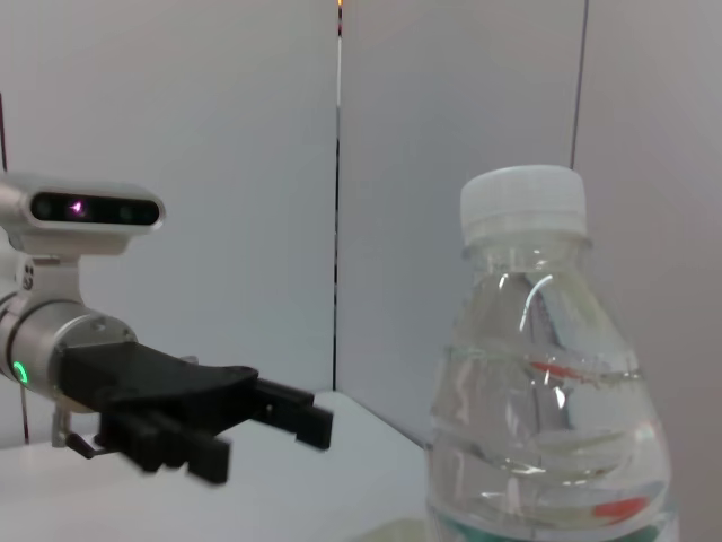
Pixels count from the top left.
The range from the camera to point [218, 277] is 90 centimetres.
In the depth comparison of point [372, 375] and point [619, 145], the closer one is point [619, 145].
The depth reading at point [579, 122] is 60 centimetres.
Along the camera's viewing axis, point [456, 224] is 75 centimetres out.
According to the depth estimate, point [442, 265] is 78 centimetres from the camera.
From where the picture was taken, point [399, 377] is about 88 centimetres away.
